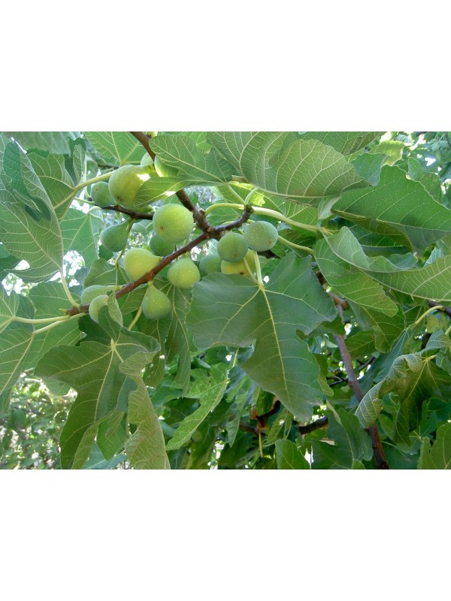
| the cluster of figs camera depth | 780 mm |
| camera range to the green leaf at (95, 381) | 811 mm |
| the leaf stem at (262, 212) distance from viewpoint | 762 mm |
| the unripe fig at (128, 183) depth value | 763 mm |
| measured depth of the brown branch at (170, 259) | 817 mm |
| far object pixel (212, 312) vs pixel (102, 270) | pixel (102, 270) |
